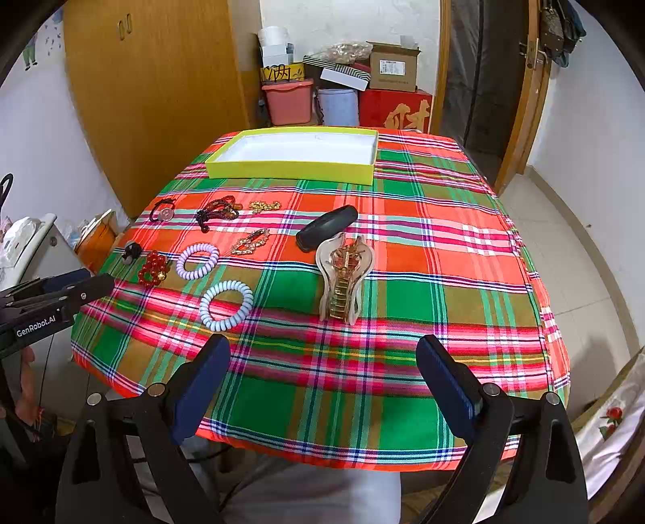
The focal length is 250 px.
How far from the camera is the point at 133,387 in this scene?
16.4cm

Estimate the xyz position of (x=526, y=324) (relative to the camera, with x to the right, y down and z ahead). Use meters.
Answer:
(0.210, 0.055, 0.184)

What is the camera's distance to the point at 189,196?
35.2cm

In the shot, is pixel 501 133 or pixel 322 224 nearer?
pixel 322 224

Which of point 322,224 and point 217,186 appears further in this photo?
point 217,186

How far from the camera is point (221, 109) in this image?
70.5 cm

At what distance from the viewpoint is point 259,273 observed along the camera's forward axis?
24.5 centimetres

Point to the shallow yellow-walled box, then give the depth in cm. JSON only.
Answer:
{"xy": [290, 167], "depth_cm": 33.7}

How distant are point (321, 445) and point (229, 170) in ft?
1.282

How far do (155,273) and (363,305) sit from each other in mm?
230

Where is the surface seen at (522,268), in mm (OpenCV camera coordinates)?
(243, -3, 226)

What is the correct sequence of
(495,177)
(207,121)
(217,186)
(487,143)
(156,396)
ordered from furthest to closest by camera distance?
(487,143) → (495,177) → (207,121) → (217,186) → (156,396)

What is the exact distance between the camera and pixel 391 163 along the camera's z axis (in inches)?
14.89

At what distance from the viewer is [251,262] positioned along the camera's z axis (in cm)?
25.5

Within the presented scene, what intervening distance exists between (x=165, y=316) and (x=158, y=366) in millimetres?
56

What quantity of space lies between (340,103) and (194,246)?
3.372ft

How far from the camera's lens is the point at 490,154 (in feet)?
5.118

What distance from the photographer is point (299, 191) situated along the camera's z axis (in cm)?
33.3
